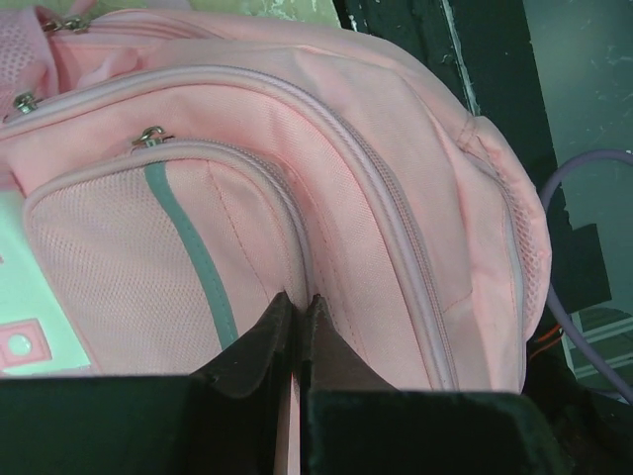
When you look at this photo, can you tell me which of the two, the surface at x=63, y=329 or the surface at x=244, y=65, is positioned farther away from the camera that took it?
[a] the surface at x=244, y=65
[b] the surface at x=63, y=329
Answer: b
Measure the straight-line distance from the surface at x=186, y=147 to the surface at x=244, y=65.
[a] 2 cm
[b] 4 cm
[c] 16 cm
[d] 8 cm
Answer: b
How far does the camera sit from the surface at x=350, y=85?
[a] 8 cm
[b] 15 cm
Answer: b
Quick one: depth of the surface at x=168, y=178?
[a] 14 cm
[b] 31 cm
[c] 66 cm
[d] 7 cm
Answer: a
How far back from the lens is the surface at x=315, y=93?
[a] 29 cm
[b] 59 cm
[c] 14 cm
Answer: c
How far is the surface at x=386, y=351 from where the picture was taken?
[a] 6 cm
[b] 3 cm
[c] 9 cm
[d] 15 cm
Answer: d
